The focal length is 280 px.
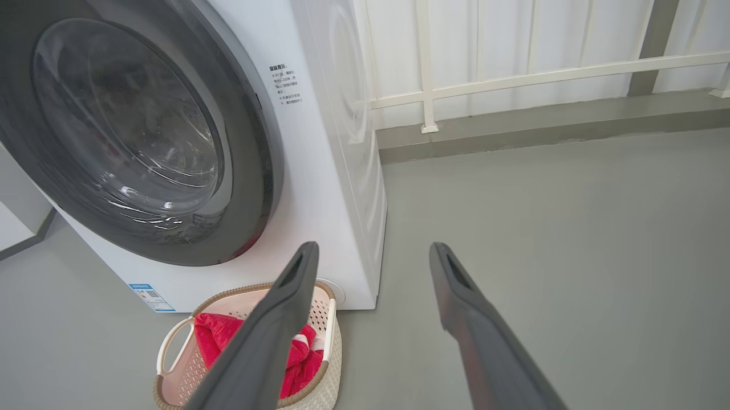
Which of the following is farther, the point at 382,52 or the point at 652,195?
the point at 382,52

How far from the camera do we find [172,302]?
0.674 meters

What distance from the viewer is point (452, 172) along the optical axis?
1062 millimetres

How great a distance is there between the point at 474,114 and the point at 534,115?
25.4cm

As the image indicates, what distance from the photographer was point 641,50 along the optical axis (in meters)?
1.010

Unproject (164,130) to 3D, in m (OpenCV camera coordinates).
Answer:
(-0.336, -0.126, 0.467)

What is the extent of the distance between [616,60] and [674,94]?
0.976 feet

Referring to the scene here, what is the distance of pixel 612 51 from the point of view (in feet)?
3.417

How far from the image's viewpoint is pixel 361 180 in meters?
0.572

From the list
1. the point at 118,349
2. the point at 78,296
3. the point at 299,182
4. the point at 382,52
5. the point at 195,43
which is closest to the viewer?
the point at 195,43

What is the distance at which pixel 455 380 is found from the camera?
0.462 meters

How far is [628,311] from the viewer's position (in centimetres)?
50.1

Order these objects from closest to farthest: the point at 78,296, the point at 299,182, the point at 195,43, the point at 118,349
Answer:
1. the point at 195,43
2. the point at 299,182
3. the point at 118,349
4. the point at 78,296

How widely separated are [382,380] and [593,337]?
37.7 centimetres

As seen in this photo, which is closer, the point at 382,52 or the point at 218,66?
the point at 218,66

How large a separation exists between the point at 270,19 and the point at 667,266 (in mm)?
845

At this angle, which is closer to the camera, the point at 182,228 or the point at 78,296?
the point at 182,228

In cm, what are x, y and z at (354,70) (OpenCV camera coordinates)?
(-2.0, -28.7, 59.6)

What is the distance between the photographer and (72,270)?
1.008m

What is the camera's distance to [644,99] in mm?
1096

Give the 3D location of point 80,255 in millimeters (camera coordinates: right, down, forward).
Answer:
(-1138, 204, 1087)

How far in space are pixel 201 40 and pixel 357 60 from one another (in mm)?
402

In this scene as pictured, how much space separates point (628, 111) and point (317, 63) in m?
1.276
